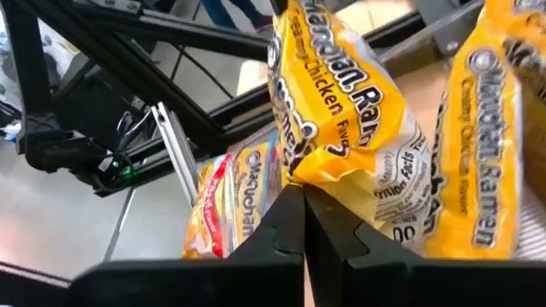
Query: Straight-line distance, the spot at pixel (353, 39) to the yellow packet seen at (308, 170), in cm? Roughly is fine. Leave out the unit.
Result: 6
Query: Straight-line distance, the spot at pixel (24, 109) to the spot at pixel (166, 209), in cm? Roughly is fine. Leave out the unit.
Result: 147
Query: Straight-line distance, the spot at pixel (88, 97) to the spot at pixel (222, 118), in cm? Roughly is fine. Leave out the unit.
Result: 227
